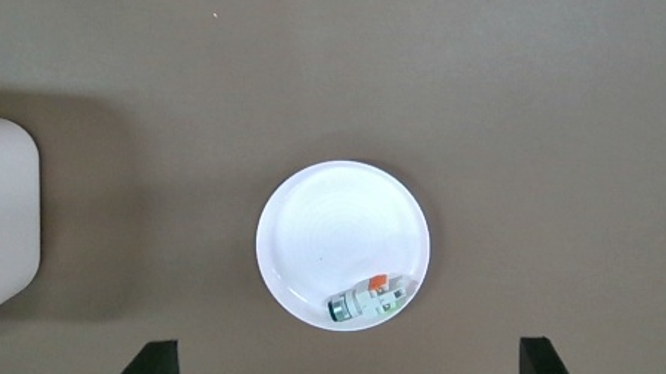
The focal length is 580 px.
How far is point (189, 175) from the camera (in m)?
0.630
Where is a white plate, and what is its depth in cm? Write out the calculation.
Position in the image: (340, 225)
Edges: (257, 245), (428, 245)
Span in pixels = 428 - 257 = 171 px
Physical span ≈ 18.3 cm
Distance from the camera = focal length × physical span / span in pixels = 580 × 18.3 / 171 = 62.1 cm
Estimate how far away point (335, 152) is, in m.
0.620
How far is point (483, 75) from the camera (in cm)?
60.6
